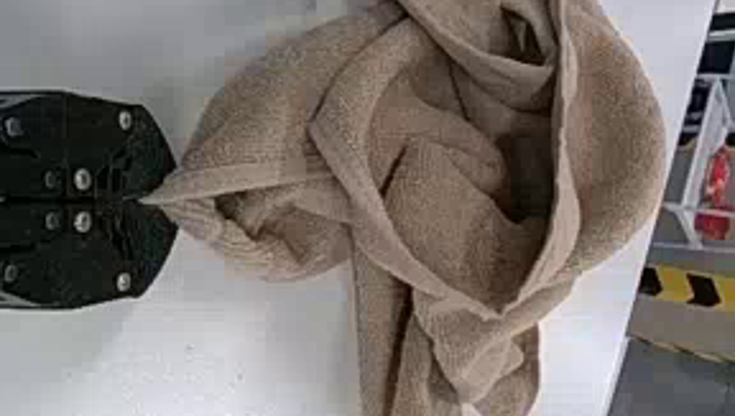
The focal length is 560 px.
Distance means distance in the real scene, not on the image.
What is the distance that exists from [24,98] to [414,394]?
20.3 cm

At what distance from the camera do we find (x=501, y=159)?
277 mm

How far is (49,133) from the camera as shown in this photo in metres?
0.14

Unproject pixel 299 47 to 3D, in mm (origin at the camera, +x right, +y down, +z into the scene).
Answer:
(-27, -65, 221)

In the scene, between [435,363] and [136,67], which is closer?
[136,67]

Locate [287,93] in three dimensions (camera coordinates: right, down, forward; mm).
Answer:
(-30, -43, 204)

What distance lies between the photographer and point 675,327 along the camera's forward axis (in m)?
2.40

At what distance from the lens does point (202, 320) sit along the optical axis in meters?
0.22

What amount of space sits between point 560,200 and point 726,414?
19.667ft

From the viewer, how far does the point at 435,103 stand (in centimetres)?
27.8

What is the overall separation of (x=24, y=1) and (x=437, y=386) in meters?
0.24

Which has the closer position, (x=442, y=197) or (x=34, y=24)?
(x=34, y=24)

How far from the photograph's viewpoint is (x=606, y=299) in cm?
51.7

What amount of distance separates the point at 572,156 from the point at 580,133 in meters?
0.01

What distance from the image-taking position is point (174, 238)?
0.21 m

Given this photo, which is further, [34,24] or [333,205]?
[333,205]

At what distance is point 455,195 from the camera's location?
0.24 m

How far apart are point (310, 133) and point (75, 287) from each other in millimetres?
94

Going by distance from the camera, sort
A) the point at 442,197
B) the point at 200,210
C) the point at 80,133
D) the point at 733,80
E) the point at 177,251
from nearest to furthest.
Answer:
1. the point at 80,133
2. the point at 200,210
3. the point at 177,251
4. the point at 442,197
5. the point at 733,80

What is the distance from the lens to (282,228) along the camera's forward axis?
23.0 cm

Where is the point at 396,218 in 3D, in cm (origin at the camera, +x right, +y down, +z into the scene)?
(1.2, 0.4, 22.7)

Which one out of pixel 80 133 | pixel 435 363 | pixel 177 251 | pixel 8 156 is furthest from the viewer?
pixel 435 363

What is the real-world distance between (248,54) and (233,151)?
0.06 metres
